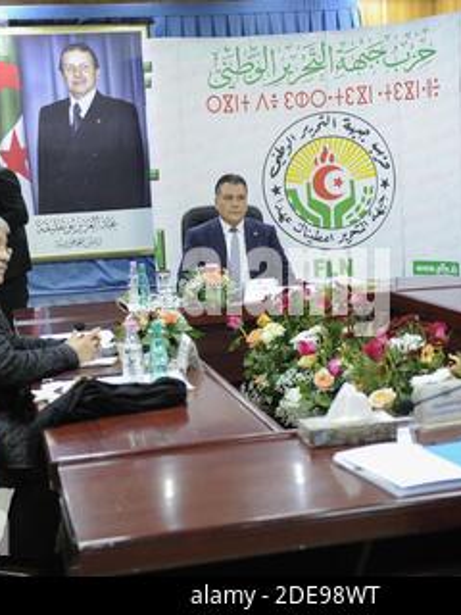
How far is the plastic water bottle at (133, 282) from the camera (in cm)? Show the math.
Opposite edges: (132, 260), (133, 308)
True span ≈ 18.6 cm
Span in pixels = √((133 - 132)² + (308 - 260)²) = 48 px
Focal length ≈ 920 px
Depth = focal length × true span / span in pixels = 920 × 18.6 / 48 = 356.5 cm
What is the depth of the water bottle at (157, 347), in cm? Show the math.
Opposite edges: (157, 318), (159, 376)
True span ≈ 16.3 cm
Span in pixels = √((159 - 157)² + (376 - 318)²) = 58 px
Depth = focal length × true span / span in pixels = 920 × 16.3 / 58 = 258.6 cm
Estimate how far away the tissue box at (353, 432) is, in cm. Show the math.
Opposite edges: (296, 432), (409, 422)
True span ≈ 22.7 cm
Span in pixels = √((409 - 296)² + (432 - 422)²) = 113 px
Depth = focal length × true span / span in pixels = 920 × 22.7 / 113 = 184.8 cm
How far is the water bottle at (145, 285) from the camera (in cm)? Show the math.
Opposite edges: (143, 262), (145, 307)
True span ≈ 17.5 cm
Span in pixels = √((145 - 143)² + (307 - 262)²) = 45 px
Depth = focal length × true span / span in pixels = 920 × 17.5 / 45 = 357.8 cm
